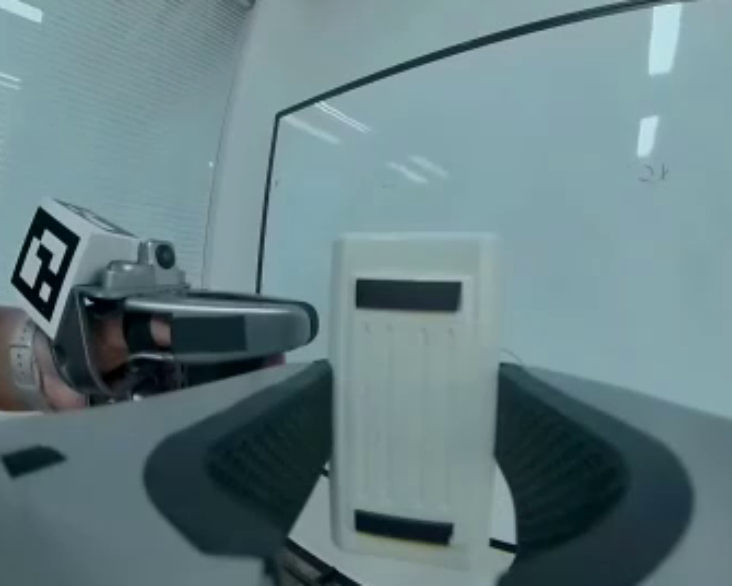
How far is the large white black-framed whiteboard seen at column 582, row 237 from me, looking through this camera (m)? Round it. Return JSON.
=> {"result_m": 0.41}
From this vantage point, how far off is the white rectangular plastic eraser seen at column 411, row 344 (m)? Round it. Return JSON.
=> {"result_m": 0.10}
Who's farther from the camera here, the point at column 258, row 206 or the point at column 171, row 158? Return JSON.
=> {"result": "point at column 258, row 206"}
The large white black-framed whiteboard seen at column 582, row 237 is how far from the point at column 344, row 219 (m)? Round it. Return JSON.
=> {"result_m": 0.47}
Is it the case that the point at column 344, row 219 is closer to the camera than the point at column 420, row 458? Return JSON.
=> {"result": false}
